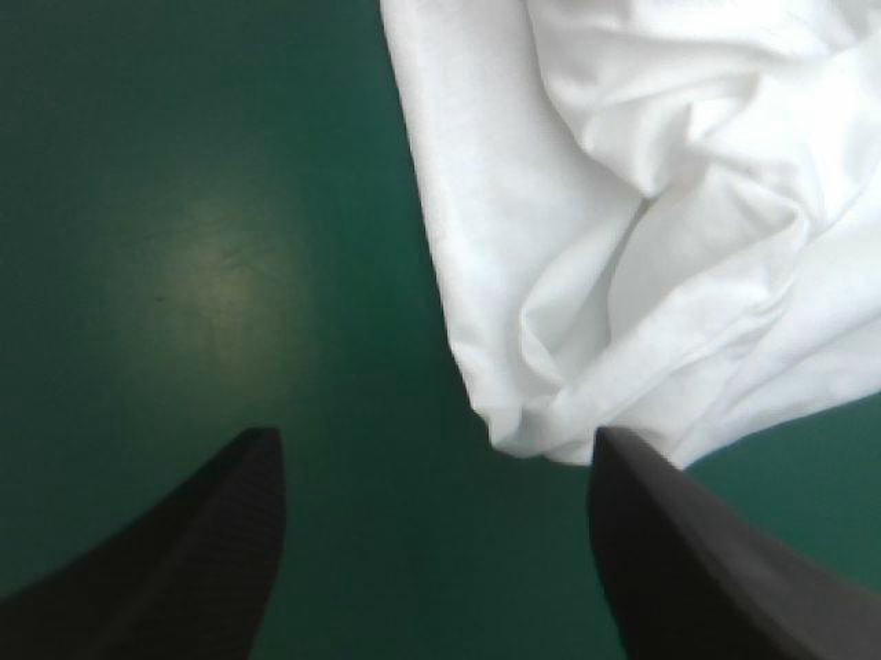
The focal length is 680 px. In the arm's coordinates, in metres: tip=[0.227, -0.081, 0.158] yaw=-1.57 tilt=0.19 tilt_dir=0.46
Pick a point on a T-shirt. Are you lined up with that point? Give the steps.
T-shirt: pixel (620, 206)
Where the gripper would land: (461, 354)
Gap right in the picture ≈ 0.044 m
Gap up in the picture ≈ 0.041 m
Picture right, in the arm's axes = (cos(yaw), sin(yaw)) = (cos(-1.57), sin(-1.57)) = (0.001, -1.000)
Picture up, in the arm's axes = (-sin(yaw), cos(yaw)) = (1.000, 0.001)
Move = gap right · picture right + gap up · picture up = 0.044 · (0.001, -1.000) + 0.041 · (1.000, 0.001) = (0.041, -0.044) m
Goal = tip + move = (0.227, -0.081) + (0.041, -0.044) = (0.268, -0.125) m
Distance to move = √(0.041² + (-0.044)²) = 0.060 m
Lined up (within 0.02 m)? 0.060 ≥ 0.02, so no
